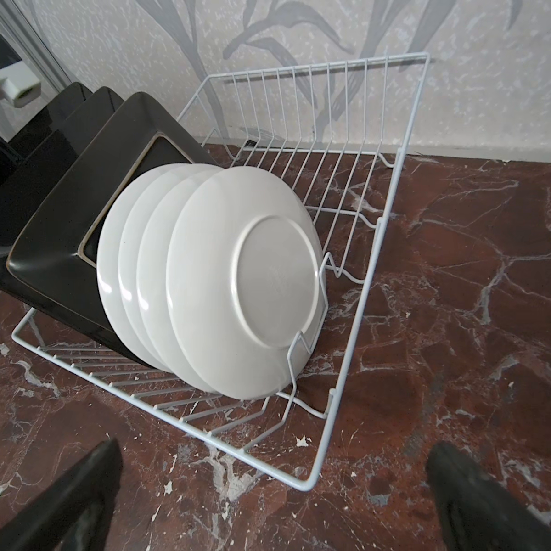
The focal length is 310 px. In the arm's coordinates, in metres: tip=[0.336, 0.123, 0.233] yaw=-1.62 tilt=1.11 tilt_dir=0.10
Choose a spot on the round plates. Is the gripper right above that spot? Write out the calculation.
Round plates: at (222, 286)
Where the gripper would land: (321, 483)
Error right in the picture ≈ -0.058 m
Error up in the picture ≈ 0.120 m
Picture right, in the arm's axes = (cos(yaw), sin(yaw)) = (cos(-1.62), sin(-1.62)) = (-0.049, -0.999)
Picture up, in the arm's axes = (-sin(yaw), cos(yaw)) = (0.999, -0.049)
Move = error right × picture right + error up × picture up = -0.058 × (-0.049, -0.999) + 0.120 × (0.999, -0.049) = (0.123, 0.052) m
Goal = tip + move = (0.336, 0.123) + (0.123, 0.052) = (0.459, 0.175) m
Distance to move = √(0.123² + 0.052²) = 0.134 m
Lined up (within 0.02 m)? 0.134 ≥ 0.02, so no
